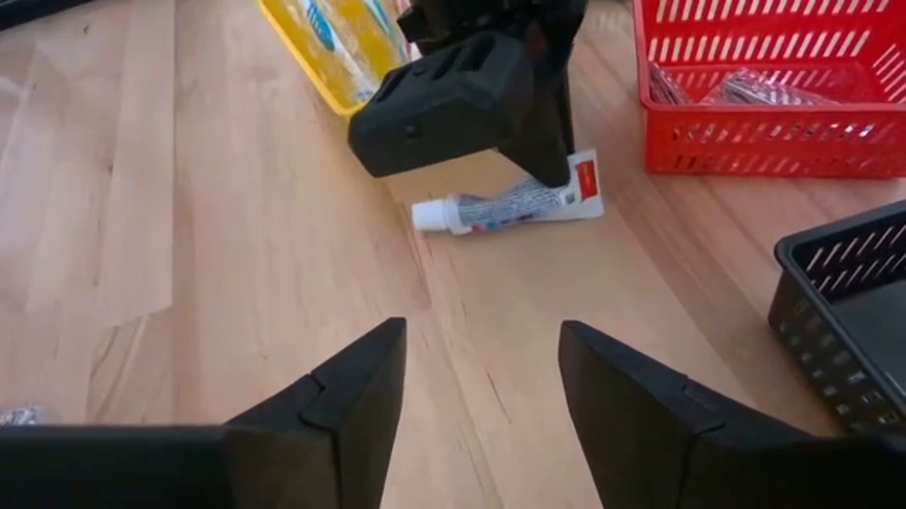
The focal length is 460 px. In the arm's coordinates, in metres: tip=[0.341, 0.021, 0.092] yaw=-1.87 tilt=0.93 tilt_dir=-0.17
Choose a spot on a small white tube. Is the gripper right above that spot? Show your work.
Small white tube: at (506, 207)
Where the gripper would land: (515, 430)
Error right in the picture ≈ 0.004 m
Error up in the picture ≈ 0.104 m
Picture right, in the arm's axes = (cos(yaw), sin(yaw)) = (cos(-1.87), sin(-1.87)) = (-0.295, -0.956)
Picture up, in the arm's axes = (-sin(yaw), cos(yaw)) = (0.956, -0.295)
Move = error right × picture right + error up × picture up = 0.004 × (-0.295, -0.956) + 0.104 × (0.956, -0.295) = (0.098, -0.035) m
Target = tip + move = (0.341, 0.021) + (0.098, -0.035) = (0.439, -0.014) m
Distance to move = √(0.098² + (-0.035)²) = 0.104 m
Lined up (within 0.02 m)? 0.104 ≥ 0.02, so no
